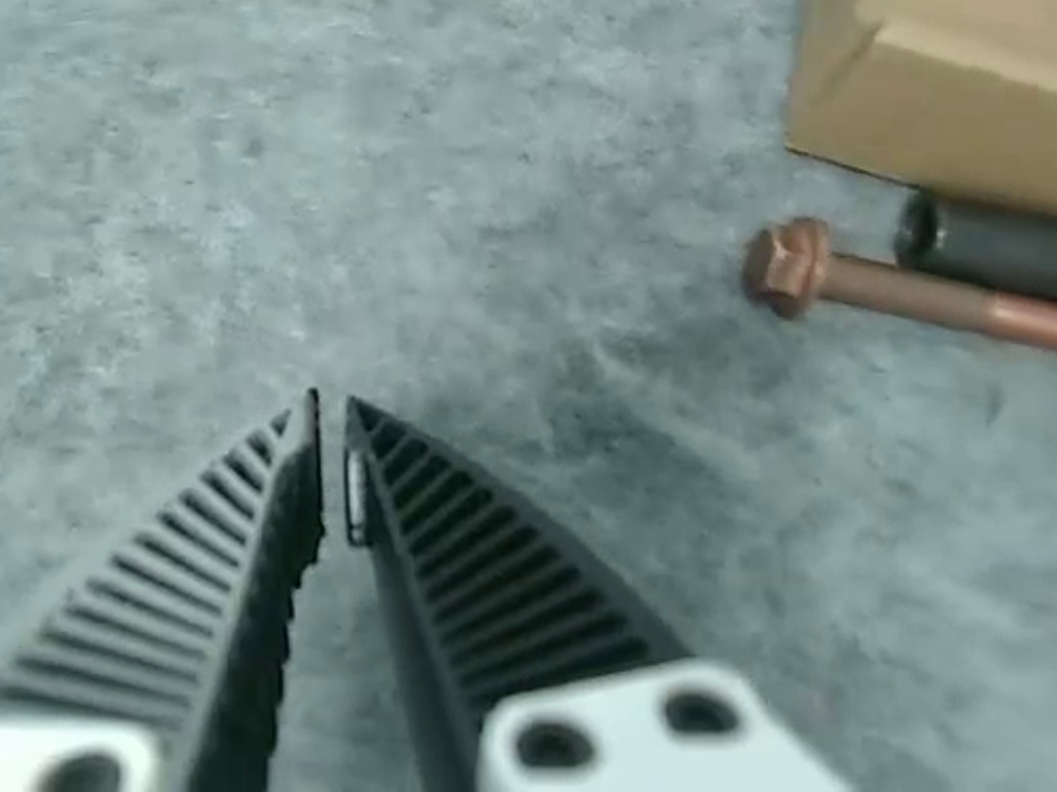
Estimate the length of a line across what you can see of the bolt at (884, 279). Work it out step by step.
Actual size: about 5.6 cm
Edges: (745, 261), (1044, 300)
Apparent size = sqrt((1044 - 745)^2 + (300 - 261)^2) = 302 px
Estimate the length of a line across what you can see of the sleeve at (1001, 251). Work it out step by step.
Actual size: about 1.6 cm
Edges: (993, 287), (1011, 207)
Apparent size = sqrt((1011 - 993)^2 + (287 - 207)^2) = 82 px
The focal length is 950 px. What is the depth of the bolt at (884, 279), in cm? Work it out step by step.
Distance = focal length * actual size / apparent size = 950 * 5.6 / 302 = 17.6 cm
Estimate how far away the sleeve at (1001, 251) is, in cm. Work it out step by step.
Distance = focal length * actual size / apparent size = 950 * 1.6 / 82 = 18.5 cm
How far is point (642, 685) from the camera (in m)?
0.077
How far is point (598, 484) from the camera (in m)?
0.170
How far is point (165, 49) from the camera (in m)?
0.207
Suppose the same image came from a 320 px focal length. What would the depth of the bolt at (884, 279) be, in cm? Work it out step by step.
Distance = focal length * actual size / apparent size = 320 * 5.6 / 302 = 5.9 cm
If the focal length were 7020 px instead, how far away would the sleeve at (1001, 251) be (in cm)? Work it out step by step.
Distance = focal length * actual size / apparent size = 7020 * 1.6 / 82 = 137.0 cm
